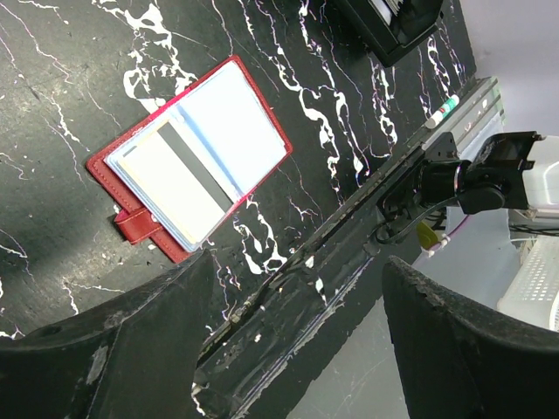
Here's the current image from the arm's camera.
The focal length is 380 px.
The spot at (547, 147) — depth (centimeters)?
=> Looks like 38.0 cm.
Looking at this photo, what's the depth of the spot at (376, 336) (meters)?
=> Maybe 0.475 m.
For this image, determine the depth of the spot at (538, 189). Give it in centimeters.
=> 37.8 cm, roughly.
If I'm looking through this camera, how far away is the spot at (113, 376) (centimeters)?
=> Maybe 7.4 cm.
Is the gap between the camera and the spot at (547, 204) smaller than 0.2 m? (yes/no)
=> no
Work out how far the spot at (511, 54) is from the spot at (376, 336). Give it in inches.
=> ~20.2 in
